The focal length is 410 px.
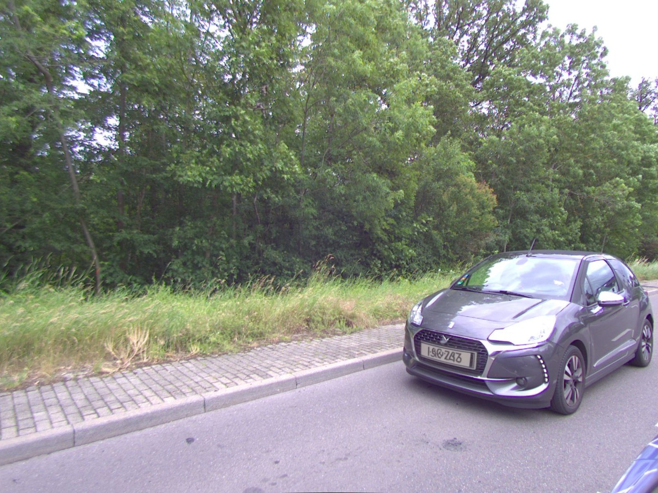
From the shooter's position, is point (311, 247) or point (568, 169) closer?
point (311, 247)

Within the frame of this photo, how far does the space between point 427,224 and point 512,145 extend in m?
7.49

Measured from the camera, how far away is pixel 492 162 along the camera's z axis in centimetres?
2278

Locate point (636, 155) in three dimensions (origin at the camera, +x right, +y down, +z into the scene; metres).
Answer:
(16.86, -4.84, 22.15)

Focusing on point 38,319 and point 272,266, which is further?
point 272,266

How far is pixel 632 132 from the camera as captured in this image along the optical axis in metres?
22.6

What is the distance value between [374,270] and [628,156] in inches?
742

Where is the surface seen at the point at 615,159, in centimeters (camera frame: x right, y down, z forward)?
(1577, -464, 2227)

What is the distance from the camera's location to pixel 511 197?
71.3ft

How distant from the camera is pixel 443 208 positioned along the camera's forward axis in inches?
652

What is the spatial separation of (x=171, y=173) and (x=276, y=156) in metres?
3.01

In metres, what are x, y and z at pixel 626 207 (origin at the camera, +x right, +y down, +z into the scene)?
(18.53, -2.36, 25.15)

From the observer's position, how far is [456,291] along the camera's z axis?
15.2 feet

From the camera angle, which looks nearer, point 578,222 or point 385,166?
point 385,166

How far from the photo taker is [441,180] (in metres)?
16.0

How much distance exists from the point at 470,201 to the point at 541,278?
10.6 meters

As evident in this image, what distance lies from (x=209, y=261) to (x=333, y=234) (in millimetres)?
4033

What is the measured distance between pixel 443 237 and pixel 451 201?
4.79 feet

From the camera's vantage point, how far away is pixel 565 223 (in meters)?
26.2

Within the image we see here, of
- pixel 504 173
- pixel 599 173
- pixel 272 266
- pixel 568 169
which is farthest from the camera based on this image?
pixel 568 169

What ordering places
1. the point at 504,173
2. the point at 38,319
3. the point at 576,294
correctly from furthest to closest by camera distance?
the point at 504,173 → the point at 38,319 → the point at 576,294

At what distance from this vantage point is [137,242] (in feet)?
36.3

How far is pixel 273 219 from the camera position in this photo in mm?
13825
